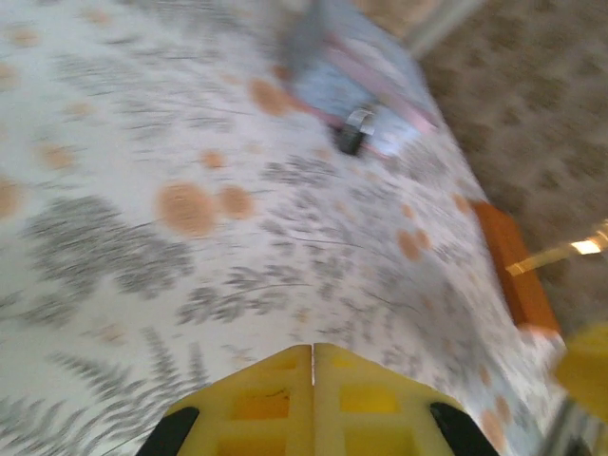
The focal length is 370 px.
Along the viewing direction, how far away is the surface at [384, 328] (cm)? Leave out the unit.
32.7
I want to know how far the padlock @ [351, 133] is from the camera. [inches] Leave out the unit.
15.9
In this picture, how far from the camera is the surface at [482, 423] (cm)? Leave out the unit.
35.9
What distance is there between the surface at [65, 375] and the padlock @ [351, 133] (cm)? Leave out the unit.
33.3
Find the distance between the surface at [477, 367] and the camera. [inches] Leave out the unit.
15.7
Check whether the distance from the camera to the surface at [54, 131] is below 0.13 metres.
No
